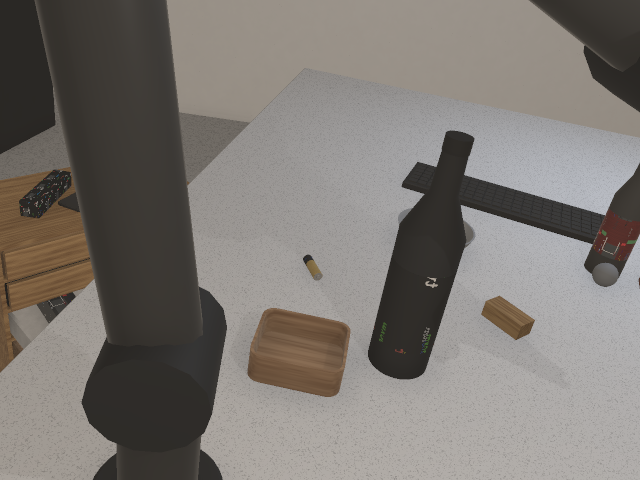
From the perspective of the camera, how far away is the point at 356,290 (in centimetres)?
89.4

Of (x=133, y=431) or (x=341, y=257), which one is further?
(x=341, y=257)

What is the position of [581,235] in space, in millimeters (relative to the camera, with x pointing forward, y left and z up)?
(1147, -492, 8)

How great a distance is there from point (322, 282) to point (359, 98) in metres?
0.961

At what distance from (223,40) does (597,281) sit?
106.84 inches

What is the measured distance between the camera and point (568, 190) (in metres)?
1.368

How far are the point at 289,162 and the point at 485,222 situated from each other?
412mm

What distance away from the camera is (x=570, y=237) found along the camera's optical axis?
1158mm

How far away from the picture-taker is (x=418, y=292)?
0.679 metres

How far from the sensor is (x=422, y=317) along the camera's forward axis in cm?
69.6

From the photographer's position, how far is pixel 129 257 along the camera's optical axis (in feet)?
1.209

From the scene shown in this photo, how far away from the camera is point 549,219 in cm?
117.5

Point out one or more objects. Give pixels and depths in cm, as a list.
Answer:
- keyboard [515,205]: 120.8 cm
- ball [605,274]: 99.3 cm

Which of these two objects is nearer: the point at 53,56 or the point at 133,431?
the point at 53,56

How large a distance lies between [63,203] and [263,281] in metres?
0.868

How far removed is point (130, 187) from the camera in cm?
34.6

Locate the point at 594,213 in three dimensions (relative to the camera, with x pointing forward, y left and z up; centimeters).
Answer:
(123.4, -55.5, 5.4)

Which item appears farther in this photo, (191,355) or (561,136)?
(561,136)
